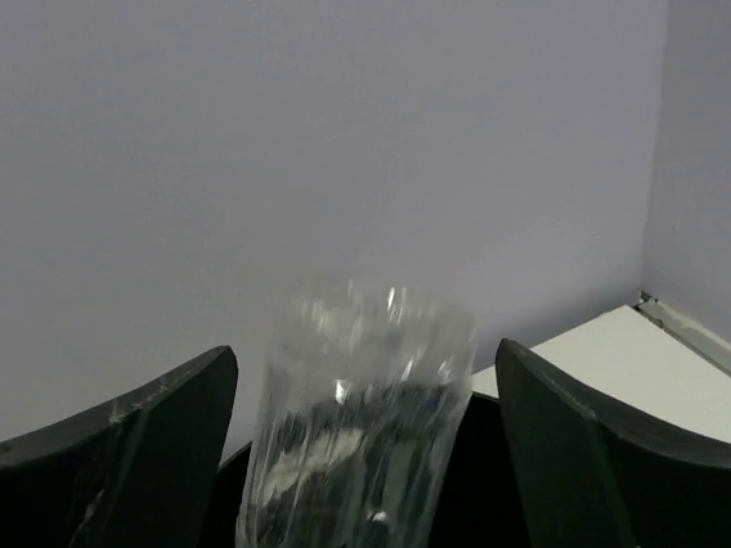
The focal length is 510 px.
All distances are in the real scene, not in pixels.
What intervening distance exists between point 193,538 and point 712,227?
0.569 meters

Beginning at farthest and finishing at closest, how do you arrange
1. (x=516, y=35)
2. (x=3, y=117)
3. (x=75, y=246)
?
(x=516, y=35) → (x=75, y=246) → (x=3, y=117)

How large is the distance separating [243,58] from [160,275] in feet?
0.618

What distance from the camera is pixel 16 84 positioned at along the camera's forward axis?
0.343 m

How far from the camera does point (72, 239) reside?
0.398m

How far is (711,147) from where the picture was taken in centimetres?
48.0

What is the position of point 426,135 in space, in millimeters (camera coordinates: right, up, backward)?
(55, 123, -455)

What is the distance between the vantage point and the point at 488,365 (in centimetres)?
61.5

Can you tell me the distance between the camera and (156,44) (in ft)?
1.176

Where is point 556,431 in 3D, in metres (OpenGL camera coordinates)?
(0.037, -0.031, -0.097)

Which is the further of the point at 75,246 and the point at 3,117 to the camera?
the point at 75,246

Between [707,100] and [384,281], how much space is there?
350 millimetres

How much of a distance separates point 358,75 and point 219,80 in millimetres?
108

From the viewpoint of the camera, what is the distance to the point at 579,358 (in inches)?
22.02

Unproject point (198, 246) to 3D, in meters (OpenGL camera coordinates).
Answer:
(-0.140, 0.023, -0.433)

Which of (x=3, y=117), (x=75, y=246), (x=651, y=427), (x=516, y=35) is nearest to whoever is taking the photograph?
(x=651, y=427)

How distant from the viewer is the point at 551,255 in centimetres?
57.1

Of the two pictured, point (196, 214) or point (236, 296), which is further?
point (236, 296)

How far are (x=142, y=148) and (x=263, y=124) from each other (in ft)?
0.300

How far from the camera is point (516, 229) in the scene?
0.538 meters

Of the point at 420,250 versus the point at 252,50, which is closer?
the point at 252,50

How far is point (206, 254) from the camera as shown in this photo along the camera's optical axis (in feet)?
1.436

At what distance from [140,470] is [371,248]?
0.404 m
